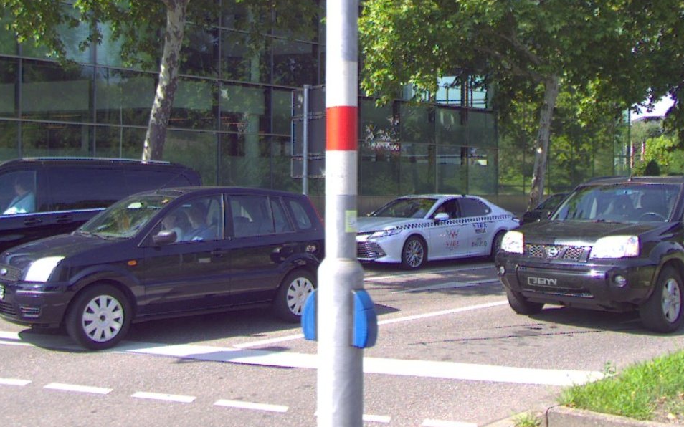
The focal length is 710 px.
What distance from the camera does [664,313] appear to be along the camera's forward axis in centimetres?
789

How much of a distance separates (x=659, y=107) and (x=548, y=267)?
26992mm

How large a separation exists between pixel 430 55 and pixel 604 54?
9.55m

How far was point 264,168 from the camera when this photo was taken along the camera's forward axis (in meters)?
73.1

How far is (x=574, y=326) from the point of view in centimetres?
767

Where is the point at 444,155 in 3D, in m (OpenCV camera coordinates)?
(7.16, -4.09, 52.14)

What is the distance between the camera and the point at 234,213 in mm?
8849

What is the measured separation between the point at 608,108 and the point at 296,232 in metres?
28.9

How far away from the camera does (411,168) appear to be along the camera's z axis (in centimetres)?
4897

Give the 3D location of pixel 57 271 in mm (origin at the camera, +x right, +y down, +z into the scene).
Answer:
(-2545, 507, 6058)

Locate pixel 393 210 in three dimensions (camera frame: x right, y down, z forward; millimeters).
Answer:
(966, -59, 14073)

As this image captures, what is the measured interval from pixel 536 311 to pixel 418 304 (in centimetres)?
132

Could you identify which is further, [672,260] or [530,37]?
[530,37]

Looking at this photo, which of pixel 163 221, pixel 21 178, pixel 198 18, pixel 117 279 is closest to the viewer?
pixel 117 279

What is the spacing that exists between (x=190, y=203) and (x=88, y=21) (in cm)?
1037

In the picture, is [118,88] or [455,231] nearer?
[455,231]

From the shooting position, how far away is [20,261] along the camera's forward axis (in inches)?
253

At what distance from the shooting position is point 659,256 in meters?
8.10

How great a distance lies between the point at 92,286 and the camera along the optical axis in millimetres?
6388

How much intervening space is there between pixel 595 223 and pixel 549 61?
18.1 meters

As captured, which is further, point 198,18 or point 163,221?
point 198,18

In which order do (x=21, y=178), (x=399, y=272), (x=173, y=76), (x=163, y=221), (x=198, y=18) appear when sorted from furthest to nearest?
(x=198, y=18) > (x=173, y=76) > (x=399, y=272) > (x=21, y=178) > (x=163, y=221)

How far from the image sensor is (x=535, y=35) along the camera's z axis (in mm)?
25544
